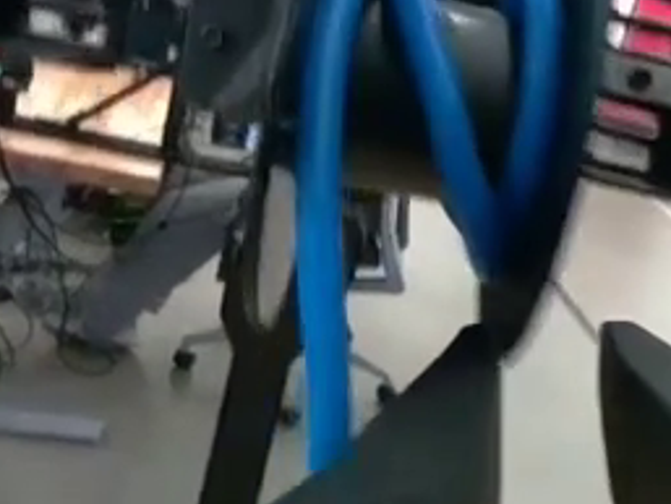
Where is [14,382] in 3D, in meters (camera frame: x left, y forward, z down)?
(0.845, 2.457, 0.347)

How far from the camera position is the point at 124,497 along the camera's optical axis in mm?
2169

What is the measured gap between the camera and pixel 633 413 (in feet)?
0.285

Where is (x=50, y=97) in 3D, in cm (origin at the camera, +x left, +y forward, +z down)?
(68.1, 219.1, -38.0)

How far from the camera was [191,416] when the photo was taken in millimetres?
2516

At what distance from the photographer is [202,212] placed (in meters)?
2.448

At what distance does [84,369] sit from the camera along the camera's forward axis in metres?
2.587

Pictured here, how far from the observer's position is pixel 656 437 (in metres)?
0.080

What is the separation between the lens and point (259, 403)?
0.598 metres

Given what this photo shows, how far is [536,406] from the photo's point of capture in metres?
3.146

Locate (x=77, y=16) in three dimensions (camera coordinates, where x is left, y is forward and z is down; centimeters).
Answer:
(6.2, 21.6, -5.8)

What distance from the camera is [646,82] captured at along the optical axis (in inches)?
7.90
